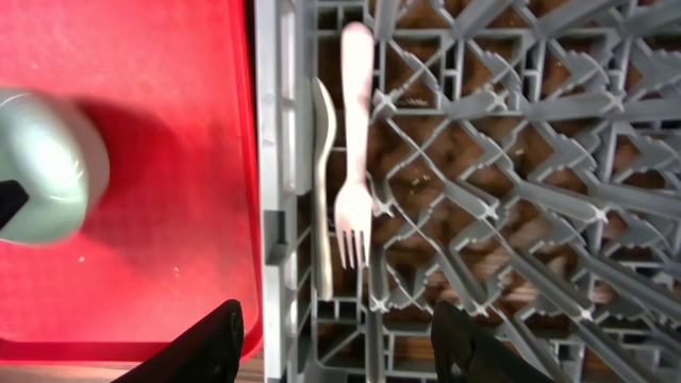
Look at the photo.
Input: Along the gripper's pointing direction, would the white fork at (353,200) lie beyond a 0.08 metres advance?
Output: yes
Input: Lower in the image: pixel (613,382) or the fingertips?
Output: pixel (613,382)
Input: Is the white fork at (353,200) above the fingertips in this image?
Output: yes
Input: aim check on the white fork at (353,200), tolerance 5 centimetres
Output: yes
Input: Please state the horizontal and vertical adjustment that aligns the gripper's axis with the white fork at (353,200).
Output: 0.010 metres to the right, 0.028 metres down
